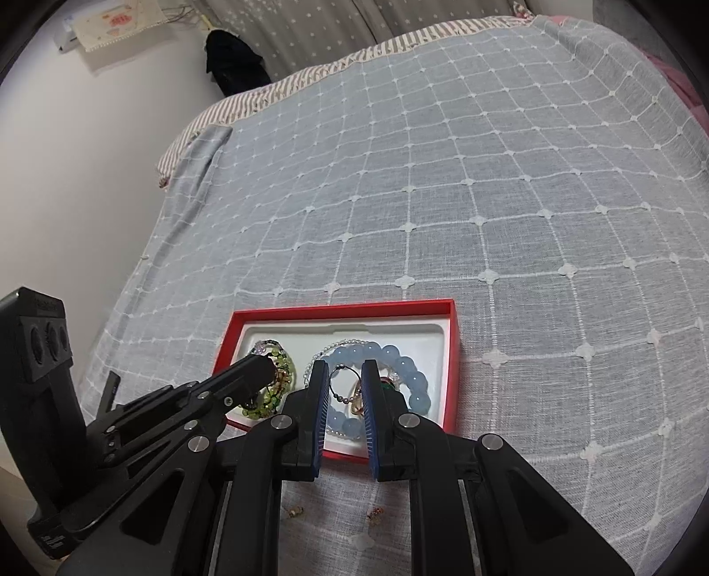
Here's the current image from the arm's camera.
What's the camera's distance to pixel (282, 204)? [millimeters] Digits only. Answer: 432
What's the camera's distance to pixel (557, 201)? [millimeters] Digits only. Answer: 204
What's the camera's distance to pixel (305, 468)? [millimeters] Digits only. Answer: 64
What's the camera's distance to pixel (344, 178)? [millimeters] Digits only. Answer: 394
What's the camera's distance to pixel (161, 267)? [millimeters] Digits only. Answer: 586
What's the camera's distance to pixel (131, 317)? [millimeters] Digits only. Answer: 524
